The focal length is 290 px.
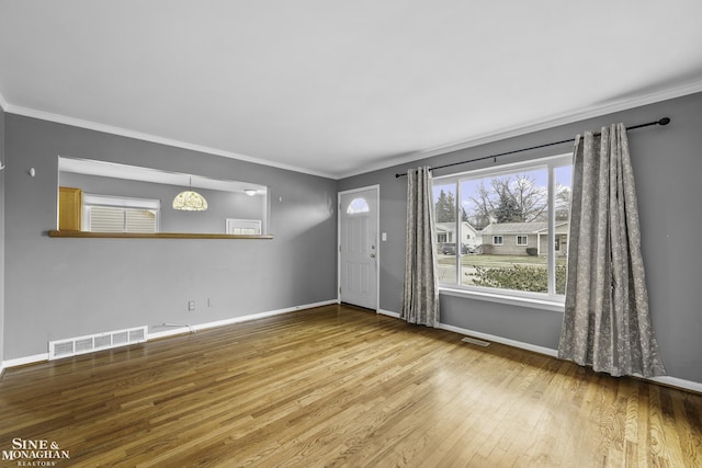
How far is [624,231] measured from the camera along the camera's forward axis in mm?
2604

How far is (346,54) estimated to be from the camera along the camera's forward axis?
2.02 m

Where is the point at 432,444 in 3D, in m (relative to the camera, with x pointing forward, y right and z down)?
(1.78, 0.50, 1.28)

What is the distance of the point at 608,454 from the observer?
169 centimetres

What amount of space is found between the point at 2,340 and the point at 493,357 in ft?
15.8

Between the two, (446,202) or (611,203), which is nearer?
(611,203)

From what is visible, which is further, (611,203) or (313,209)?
(313,209)

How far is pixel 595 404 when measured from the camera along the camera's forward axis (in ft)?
7.22

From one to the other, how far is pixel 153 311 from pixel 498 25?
443 centimetres

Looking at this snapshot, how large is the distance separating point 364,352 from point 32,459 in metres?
2.49

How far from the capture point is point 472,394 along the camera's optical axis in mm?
2355

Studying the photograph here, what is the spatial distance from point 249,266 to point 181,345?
141 centimetres

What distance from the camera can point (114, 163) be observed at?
3.38 meters

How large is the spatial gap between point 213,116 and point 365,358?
2.99 metres

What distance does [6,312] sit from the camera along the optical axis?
2805 millimetres

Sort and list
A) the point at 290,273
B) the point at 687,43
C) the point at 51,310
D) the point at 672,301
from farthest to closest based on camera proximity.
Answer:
1. the point at 290,273
2. the point at 51,310
3. the point at 672,301
4. the point at 687,43

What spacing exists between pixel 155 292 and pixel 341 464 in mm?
3191

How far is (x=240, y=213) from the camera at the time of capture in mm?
6973

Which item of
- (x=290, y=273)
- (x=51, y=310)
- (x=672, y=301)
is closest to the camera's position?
(x=672, y=301)

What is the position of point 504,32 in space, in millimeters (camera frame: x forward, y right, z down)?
(1804, 946, -1247)

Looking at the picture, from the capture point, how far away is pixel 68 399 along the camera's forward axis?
2248mm

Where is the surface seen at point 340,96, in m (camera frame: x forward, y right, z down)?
(2.63, -0.09, -1.23)

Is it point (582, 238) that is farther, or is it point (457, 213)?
point (457, 213)
